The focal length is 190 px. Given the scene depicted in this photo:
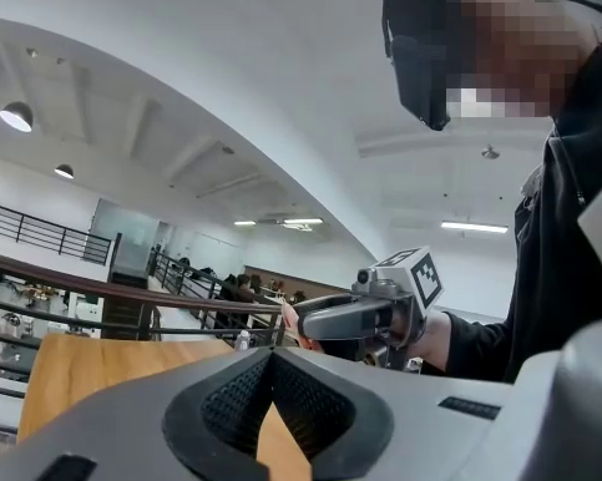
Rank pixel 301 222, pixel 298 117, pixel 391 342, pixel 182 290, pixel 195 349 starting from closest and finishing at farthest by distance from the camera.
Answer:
pixel 391 342
pixel 195 349
pixel 298 117
pixel 182 290
pixel 301 222

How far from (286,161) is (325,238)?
3672mm

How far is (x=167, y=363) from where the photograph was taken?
544 millimetres

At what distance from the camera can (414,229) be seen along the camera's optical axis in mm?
3832

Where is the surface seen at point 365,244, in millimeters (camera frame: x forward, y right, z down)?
(2756, 952, 57)

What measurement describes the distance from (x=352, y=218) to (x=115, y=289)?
7.585 feet

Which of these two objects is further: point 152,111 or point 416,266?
point 152,111

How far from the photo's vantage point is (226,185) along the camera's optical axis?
413.7 cm

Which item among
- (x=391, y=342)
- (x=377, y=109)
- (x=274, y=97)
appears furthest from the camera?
(x=377, y=109)

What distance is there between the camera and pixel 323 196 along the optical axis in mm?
1765

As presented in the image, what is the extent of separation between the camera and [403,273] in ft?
0.649

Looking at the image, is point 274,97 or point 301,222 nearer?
point 274,97

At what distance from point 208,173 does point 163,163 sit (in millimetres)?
1254

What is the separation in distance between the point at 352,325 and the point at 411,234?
14.155 ft

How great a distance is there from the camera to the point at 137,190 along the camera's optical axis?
3.869m

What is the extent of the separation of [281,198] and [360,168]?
6.900 feet

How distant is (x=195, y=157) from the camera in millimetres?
3355

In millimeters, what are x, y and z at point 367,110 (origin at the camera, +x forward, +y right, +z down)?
(1865, 752, -1425)

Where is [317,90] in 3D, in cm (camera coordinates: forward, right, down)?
(166.3, 20.2, -150.5)

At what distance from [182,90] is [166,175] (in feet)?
15.341

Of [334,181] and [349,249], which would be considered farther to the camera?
[349,249]

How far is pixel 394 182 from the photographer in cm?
286.9

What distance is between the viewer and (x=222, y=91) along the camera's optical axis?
906 millimetres
